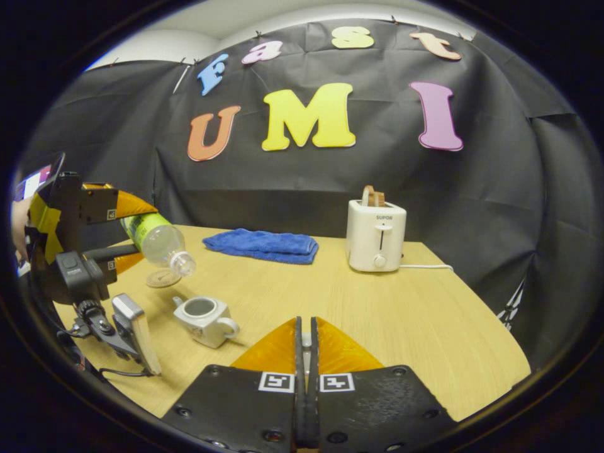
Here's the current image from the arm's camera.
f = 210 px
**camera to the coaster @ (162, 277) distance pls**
0.367 m from the camera.

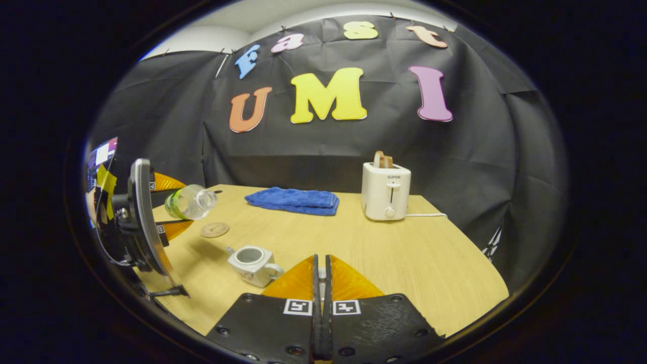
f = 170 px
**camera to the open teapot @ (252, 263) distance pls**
0.186 m from the camera.

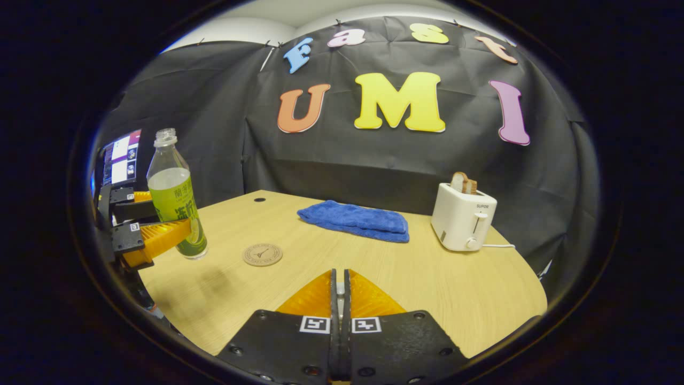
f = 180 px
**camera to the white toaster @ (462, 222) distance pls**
0.333 m from the camera.

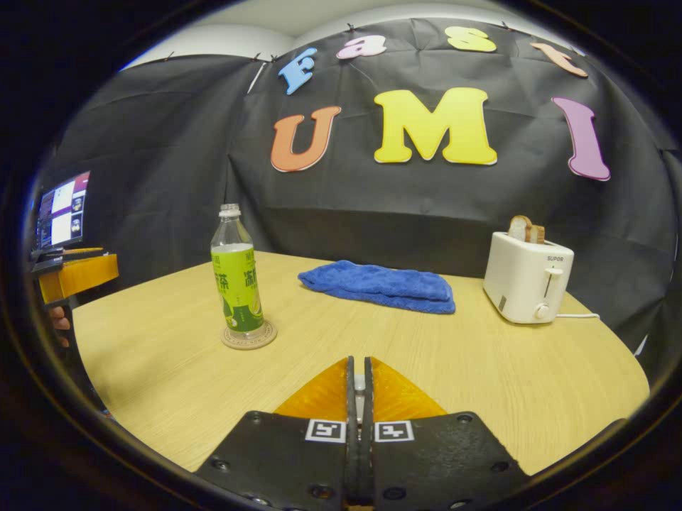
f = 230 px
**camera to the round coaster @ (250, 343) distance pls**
0.289 m from the camera.

